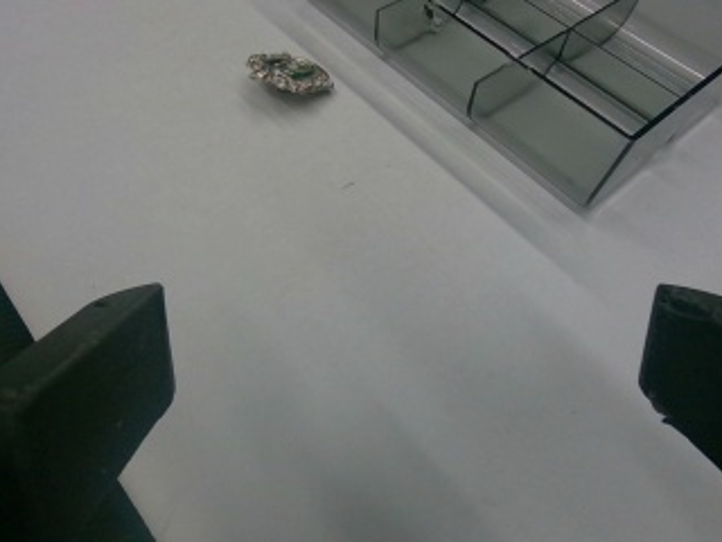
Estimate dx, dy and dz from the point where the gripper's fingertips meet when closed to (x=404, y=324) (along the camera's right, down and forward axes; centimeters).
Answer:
(0.6, 1.1, 5.4)

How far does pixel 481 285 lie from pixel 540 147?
67 millimetres

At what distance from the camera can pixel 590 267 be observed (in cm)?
18.1

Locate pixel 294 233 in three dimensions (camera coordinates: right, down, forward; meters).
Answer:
(-0.025, -0.014, 0.183)

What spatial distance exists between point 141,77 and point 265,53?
58 mm

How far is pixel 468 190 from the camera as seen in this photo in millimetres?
197

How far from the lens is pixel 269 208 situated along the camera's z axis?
0.188 m

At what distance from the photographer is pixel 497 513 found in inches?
5.42

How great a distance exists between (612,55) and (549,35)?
0.107 feet

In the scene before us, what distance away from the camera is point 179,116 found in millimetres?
211

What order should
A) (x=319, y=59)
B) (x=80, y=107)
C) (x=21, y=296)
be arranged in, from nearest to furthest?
1. (x=21, y=296)
2. (x=80, y=107)
3. (x=319, y=59)

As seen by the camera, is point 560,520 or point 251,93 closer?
point 560,520

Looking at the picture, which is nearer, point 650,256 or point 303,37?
point 650,256

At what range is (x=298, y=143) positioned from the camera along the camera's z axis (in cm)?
20.6

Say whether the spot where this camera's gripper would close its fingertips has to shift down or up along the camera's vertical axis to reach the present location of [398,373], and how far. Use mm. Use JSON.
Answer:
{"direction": "down", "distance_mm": 26}

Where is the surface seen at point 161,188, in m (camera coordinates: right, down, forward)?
(-0.078, -0.032, 0.191)

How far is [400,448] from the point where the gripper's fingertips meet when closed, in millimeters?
57

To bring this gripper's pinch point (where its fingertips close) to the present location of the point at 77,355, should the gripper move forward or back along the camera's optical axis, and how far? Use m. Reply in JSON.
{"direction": "back", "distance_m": 0.048}

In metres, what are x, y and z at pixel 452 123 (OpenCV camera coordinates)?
(0.040, -0.065, 0.216)

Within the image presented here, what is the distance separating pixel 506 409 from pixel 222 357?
0.091 m

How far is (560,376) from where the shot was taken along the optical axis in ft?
0.522

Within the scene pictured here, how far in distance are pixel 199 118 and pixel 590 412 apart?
0.617ft

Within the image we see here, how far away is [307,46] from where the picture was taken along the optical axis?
239 mm

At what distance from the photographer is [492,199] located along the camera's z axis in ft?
0.639

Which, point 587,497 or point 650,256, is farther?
point 650,256

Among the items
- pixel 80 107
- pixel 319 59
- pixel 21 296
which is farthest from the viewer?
pixel 319 59

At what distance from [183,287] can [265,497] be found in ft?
0.244
